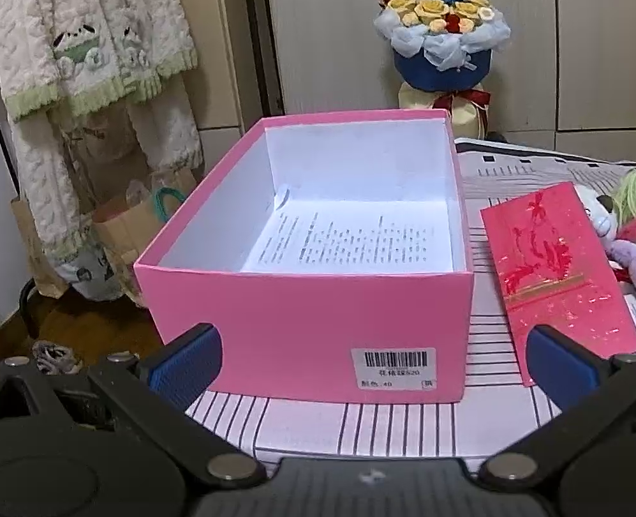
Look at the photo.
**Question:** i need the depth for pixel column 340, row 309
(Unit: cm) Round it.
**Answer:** Pixel column 340, row 309 sits about 26 cm away.

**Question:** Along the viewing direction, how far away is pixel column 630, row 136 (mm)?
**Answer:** It's 1064 mm away.

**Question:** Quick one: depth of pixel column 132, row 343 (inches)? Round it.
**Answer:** Close to 56 in.

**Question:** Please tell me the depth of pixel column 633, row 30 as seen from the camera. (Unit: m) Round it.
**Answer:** Looks like 0.91 m.

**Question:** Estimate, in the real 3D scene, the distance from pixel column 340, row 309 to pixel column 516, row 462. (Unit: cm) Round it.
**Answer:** 20 cm

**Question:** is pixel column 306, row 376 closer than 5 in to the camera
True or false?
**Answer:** False.

